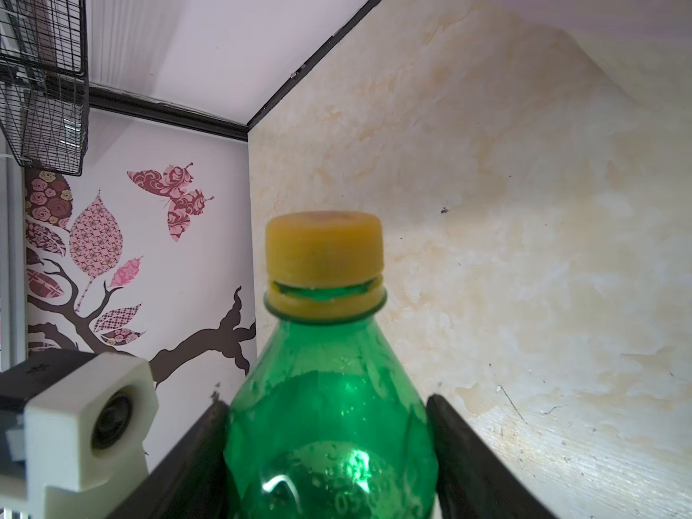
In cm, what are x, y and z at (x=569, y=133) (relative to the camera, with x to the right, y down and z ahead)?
(18.7, -10.0, 25.5)

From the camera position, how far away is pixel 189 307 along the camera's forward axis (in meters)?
0.693

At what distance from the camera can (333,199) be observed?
48.9 centimetres

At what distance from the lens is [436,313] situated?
355mm

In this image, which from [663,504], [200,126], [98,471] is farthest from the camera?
[200,126]

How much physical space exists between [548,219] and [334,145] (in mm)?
326

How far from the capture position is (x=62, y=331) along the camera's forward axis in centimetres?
53.9

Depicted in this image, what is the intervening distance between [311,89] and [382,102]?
189mm

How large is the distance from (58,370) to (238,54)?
601 millimetres

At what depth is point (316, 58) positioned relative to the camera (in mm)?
523

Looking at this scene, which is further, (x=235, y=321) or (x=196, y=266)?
(x=235, y=321)

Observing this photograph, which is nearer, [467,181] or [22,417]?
[22,417]

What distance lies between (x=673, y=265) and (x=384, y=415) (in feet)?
0.858

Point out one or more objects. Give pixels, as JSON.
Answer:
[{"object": "yellow cap", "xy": [324, 252]}]

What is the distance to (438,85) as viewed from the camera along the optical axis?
0.339 m

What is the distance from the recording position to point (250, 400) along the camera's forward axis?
0.256ft

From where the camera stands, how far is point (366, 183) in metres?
0.430

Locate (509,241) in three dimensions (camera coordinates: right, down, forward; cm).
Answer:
(15.7, -1.8, 29.2)
